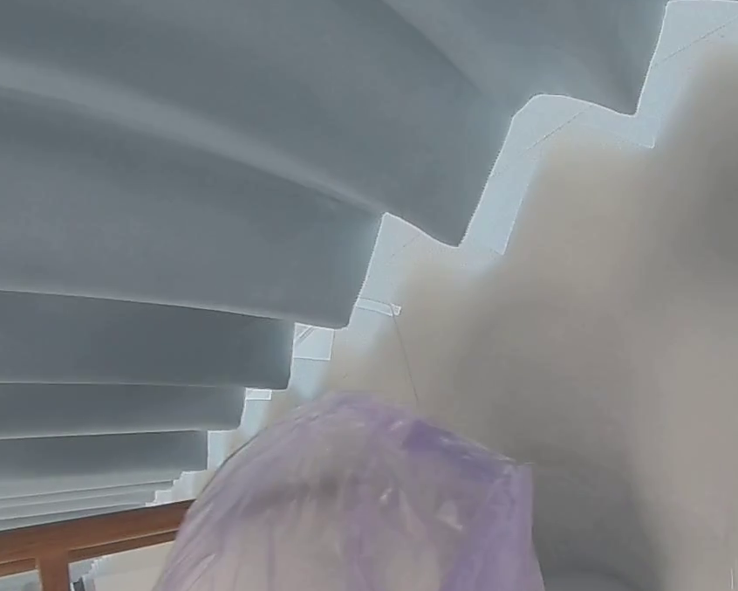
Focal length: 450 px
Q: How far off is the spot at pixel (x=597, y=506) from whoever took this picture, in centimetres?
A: 34.1
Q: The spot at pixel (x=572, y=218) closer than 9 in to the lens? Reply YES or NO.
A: NO
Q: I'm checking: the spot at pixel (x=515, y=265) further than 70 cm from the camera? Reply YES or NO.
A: NO
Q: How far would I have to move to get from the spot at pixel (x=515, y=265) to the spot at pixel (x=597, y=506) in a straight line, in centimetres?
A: 25.4
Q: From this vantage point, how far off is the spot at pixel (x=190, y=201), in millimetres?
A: 431
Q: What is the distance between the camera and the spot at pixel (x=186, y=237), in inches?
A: 17.3
